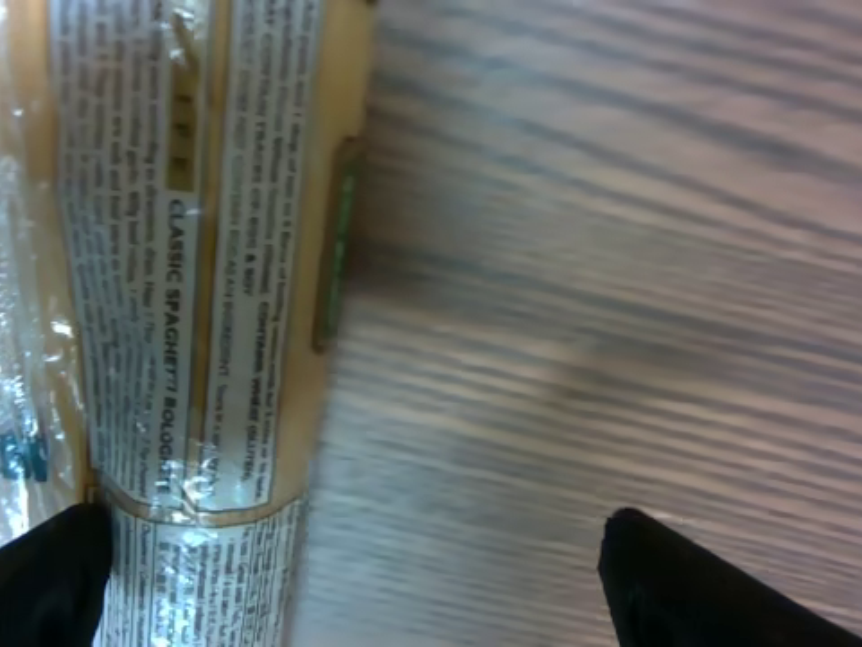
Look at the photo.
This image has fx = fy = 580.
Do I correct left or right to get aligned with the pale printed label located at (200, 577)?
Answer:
To grasp the pale printed label located at (200, 577), the jaws have to slide left.
